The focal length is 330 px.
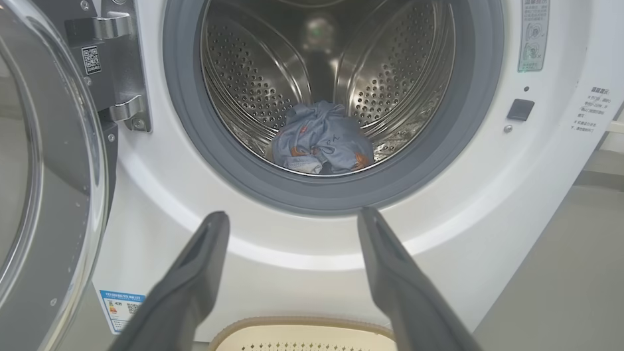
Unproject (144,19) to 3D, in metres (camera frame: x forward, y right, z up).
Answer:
(0.291, -0.157, 0.146)

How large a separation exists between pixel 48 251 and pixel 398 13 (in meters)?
0.599

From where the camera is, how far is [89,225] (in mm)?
197

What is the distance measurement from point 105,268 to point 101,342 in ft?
0.576

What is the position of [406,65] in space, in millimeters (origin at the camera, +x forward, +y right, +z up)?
(638, 184, 216)

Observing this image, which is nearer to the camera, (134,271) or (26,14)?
(26,14)

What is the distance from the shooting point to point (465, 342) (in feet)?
0.209

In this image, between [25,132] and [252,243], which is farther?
[252,243]

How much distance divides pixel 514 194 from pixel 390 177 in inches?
5.52

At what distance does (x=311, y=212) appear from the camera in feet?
1.372

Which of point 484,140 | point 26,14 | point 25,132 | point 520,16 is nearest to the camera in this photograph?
point 26,14

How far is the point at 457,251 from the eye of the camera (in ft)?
1.407

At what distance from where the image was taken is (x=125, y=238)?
40.7cm

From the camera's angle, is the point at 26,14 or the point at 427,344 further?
the point at 26,14

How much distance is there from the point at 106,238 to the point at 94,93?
0.221 metres

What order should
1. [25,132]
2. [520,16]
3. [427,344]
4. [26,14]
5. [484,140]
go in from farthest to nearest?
[484,140] > [520,16] > [25,132] > [26,14] > [427,344]

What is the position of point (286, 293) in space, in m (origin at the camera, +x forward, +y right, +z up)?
(0.467, -0.037, -0.166)

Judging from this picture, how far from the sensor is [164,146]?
14.27 inches

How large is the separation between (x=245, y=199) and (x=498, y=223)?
1.016 feet

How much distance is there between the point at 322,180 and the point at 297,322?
0.201m

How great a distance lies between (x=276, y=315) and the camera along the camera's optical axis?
1.609 ft

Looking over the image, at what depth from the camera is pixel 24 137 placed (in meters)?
0.194

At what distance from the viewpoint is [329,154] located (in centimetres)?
49.4
